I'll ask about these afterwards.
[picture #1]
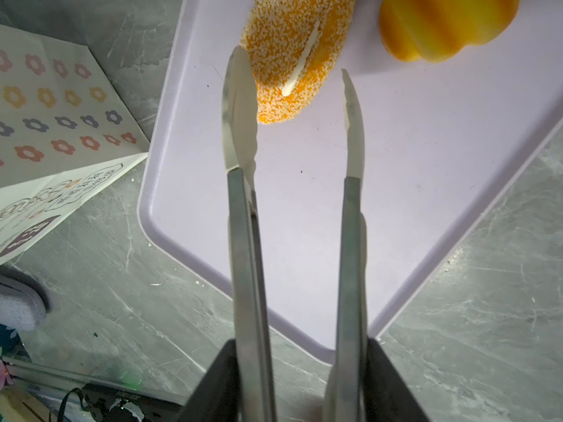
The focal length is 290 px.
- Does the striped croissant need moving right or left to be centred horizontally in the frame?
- Left
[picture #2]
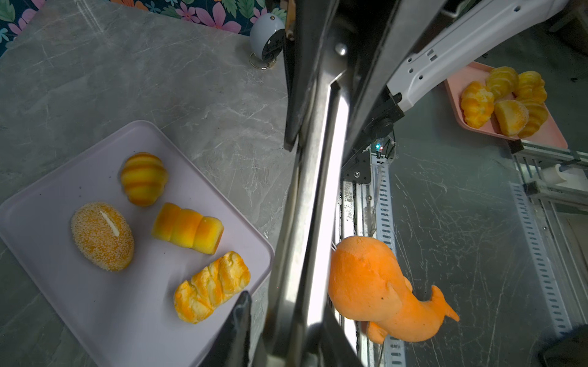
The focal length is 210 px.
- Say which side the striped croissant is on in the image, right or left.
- Left
